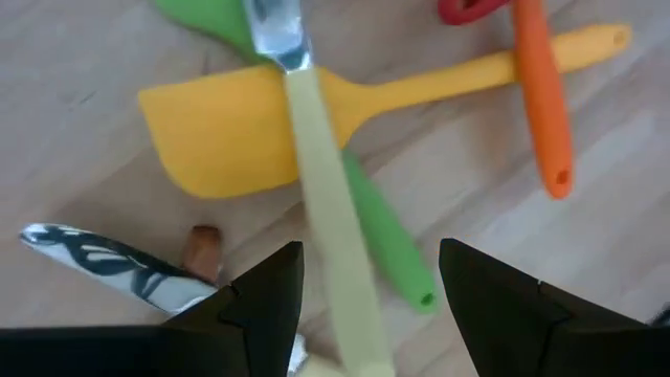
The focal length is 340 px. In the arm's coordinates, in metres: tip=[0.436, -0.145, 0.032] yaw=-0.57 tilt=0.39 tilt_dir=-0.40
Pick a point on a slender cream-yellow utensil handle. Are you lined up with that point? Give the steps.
Slender cream-yellow utensil handle: pixel (331, 213)
Spot straight below the gripper: (368, 251)
Error right in the image ≈ -0.014 m
Error up in the image ≈ 0.016 m
Image right, in the arm's axes = (cos(yaw), sin(yaw)) = (cos(-0.57), sin(-0.57)) = (0.842, -0.540)
Image up, in the arm's axes = (-sin(yaw), cos(yaw)) = (0.540, 0.842)
Move = error right · image right + error up · image up = -0.014 · (0.842, -0.540) + 0.016 · (0.540, 0.842) = (-0.003, 0.021) m
New position = tip + move = (0.436, -0.145) + (-0.003, 0.021) = (0.433, -0.124) m
Distance to move = √((-0.003)² + 0.021²) = 0.021 m
Lined up (within 0.02 m)? 0.021 ≥ 0.02, so no
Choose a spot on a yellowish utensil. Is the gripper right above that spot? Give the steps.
Yellowish utensil: pixel (217, 115)
Spot straight below the gripper: (368, 251)
Error right in the image ≈ -0.041 m
Error up in the image ≈ 0.043 m
Image right, in the arm's axes = (cos(yaw), sin(yaw)) = (cos(-0.57), sin(-0.57)) = (0.842, -0.540)
Image up, in the arm's axes = (-sin(yaw), cos(yaw)) = (0.540, 0.842)
Move = error right · image right + error up · image up = -0.041 · (0.842, -0.540) + 0.043 · (0.540, 0.842) = (-0.011, 0.058) m
New position = tip + move = (0.436, -0.145) + (-0.011, 0.058) = (0.425, -0.087) m
Distance to move = √((-0.011)² + 0.058²) = 0.059 m
Lined up (within 0.02 m)? 0.059 ≥ 0.02, so no
